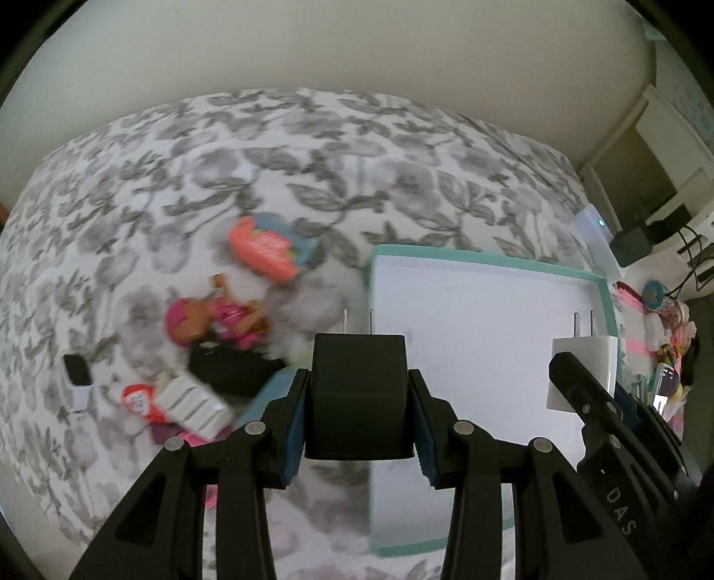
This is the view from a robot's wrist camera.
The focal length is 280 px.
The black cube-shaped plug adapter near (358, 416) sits 10 centimeters from the camera.
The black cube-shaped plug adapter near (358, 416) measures 4 centimeters across.
